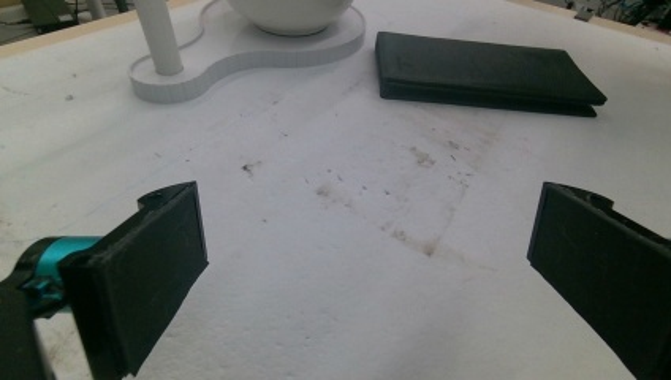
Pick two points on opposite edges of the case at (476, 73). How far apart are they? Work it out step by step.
True span ≈ 18.9 cm
Opposite edges: (376, 64), (592, 84)
Apparent span = sqrt((592 - 376)^2 + (84 - 64)^2) = 217 px
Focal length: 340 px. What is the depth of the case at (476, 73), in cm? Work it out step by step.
Depth = focal length * true span / apparent span = 340 * 18.9 / 217 = 29.6 cm
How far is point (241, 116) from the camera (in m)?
0.25
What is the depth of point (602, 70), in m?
0.36
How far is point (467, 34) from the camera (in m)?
0.40
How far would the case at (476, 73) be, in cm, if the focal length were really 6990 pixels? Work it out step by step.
Depth = focal length * true span / apparent span = 6990 * 18.9 / 217 = 608.8 cm
